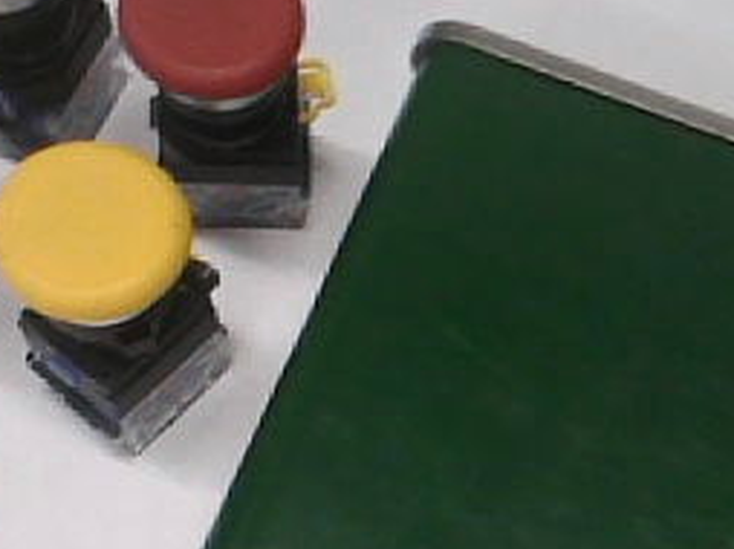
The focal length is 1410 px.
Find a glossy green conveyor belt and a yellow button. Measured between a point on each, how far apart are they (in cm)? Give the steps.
Glossy green conveyor belt: at (668, 452), depth ≈ 27.7 cm
Yellow button: at (85, 226), depth ≈ 27.2 cm
Offset in the image plane ≈ 12.0 cm
Depth offset = 27.7 − 27.2 = 0.5 cm
Distance = √(offset in the image plane² + depth offset²) = √(12.0² + 0.5²) = 12.0 cm
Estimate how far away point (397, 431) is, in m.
0.272
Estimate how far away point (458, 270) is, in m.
0.285
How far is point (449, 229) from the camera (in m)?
0.288
